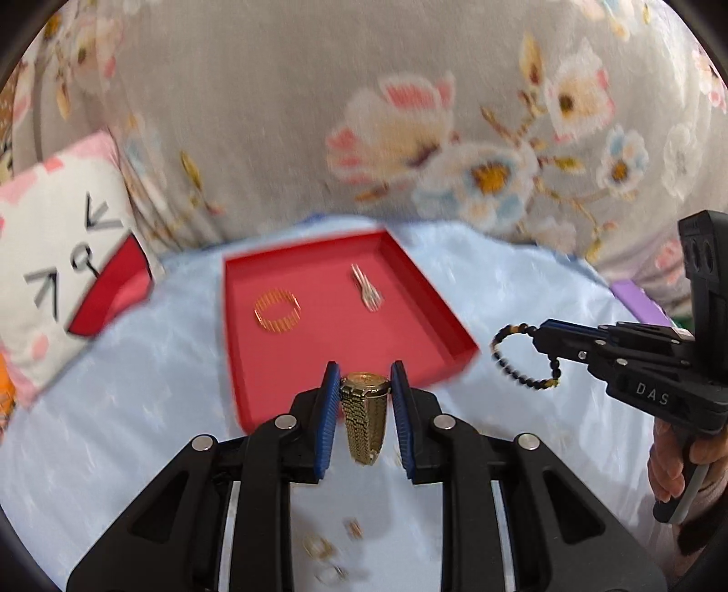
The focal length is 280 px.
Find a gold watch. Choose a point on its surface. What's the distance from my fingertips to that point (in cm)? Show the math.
Where the fingertips would meet: pixel (363, 368), depth: about 13.1 cm
Gold watch: pixel (364, 417), depth: about 11.4 cm
Forward = object depth - fingertip depth = 11.4 - 13.1 = -1.7 cm
Right of the fingertips: about 0.0 cm
Down from the fingertips: about 1.8 cm
Distance = sqrt(forward^2 + right^2 + down^2) = sqrt((-1.7)^2 + 0.0^2 + 1.8^2) = 2.5 cm
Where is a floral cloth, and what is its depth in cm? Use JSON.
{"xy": [364, 114], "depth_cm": 31.9}
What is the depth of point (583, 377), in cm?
29.4
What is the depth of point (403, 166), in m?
0.38
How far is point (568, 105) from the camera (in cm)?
27.2
